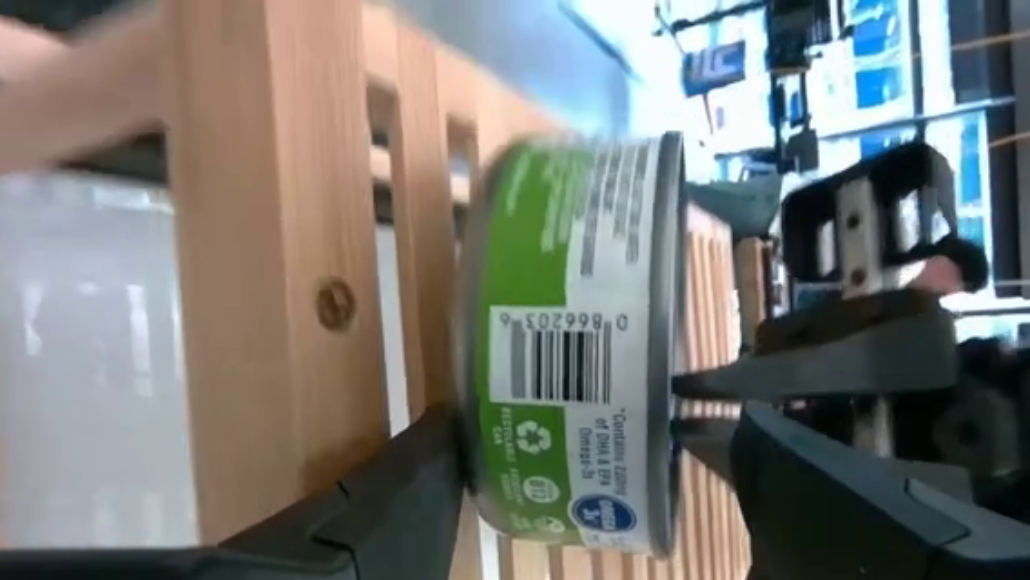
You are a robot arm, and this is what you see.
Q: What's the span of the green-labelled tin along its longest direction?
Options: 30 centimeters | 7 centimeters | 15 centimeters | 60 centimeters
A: 7 centimeters
